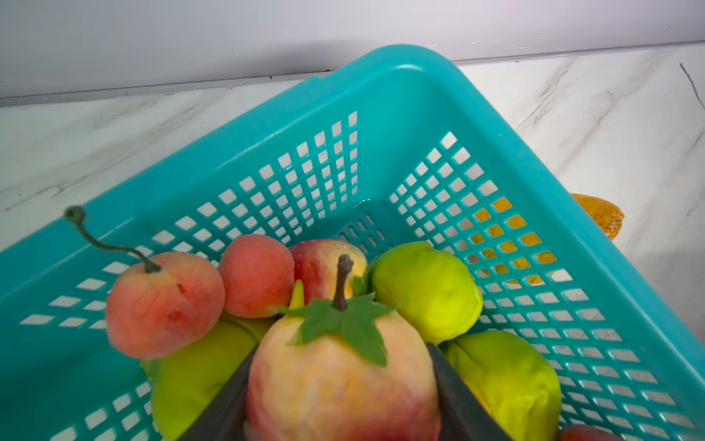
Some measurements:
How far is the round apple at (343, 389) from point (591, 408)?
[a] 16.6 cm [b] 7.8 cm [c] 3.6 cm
a
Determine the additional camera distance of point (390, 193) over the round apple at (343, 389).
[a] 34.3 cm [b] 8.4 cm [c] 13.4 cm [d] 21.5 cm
c
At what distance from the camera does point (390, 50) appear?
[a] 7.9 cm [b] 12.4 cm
b
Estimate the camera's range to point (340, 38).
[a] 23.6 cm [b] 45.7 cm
a
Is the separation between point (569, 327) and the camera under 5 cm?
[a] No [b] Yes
a
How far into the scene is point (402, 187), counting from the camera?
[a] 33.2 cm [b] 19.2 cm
b
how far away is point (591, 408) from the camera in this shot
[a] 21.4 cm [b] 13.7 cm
b
